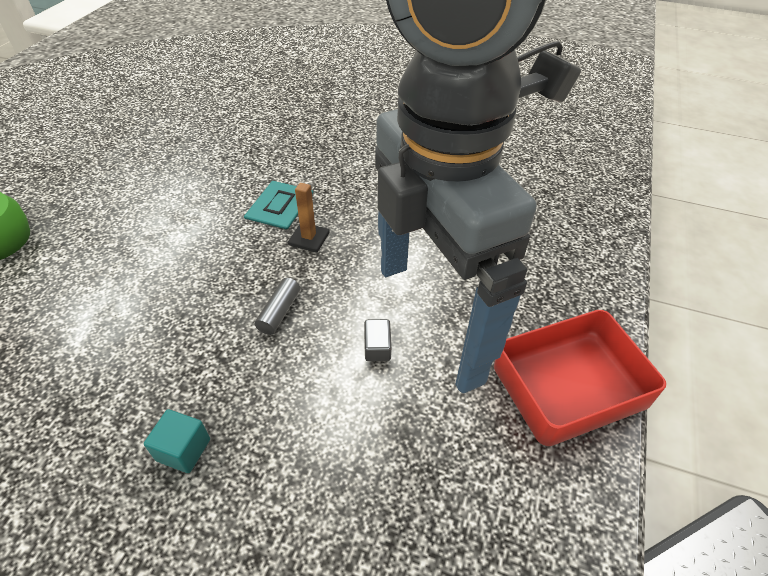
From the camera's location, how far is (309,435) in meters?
0.539

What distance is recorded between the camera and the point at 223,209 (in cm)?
76.8

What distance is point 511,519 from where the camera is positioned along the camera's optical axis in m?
0.488

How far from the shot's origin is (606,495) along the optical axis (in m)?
0.504

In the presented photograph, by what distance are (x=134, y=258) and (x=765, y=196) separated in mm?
2436

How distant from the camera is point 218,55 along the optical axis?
3.556ft

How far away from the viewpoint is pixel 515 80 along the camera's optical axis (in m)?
0.288

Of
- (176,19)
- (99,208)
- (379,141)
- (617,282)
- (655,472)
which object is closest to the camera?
(379,141)

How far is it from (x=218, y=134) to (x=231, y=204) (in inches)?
7.49

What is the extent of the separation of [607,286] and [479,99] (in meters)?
0.484

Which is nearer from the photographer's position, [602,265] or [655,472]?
[602,265]

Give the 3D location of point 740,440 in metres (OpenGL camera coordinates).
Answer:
(0.988, -0.423, -1.468)

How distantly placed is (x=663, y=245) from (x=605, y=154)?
4.263 ft

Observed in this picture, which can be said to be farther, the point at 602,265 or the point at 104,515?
the point at 602,265

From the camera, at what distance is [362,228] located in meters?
0.746

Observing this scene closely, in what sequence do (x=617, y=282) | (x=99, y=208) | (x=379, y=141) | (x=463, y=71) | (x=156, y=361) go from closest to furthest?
1. (x=463, y=71)
2. (x=379, y=141)
3. (x=156, y=361)
4. (x=617, y=282)
5. (x=99, y=208)

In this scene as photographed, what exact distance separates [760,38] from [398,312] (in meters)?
3.722

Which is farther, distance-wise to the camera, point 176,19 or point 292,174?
point 176,19

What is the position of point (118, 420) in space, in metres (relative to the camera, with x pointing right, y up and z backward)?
(-0.274, -0.137, -0.546)

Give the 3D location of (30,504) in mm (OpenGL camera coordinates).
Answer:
(-327, -200, -490)

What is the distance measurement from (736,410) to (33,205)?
5.804ft

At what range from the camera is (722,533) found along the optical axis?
112.2 centimetres

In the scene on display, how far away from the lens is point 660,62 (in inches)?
116.51
